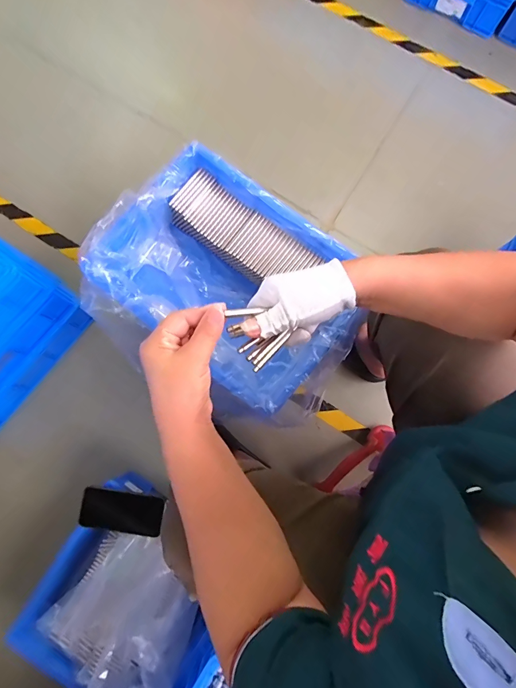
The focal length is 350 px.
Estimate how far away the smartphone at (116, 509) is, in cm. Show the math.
Edges: (80, 507), (162, 519)
Actual size parallel to the image plane ≈ 16.4 cm
Size in the image = √((162 - 80)² + (519 - 507)²) = 83 px
Distance = focal length × actual size / size in the image = 350 × 16.4 / 83 = 69.2 cm
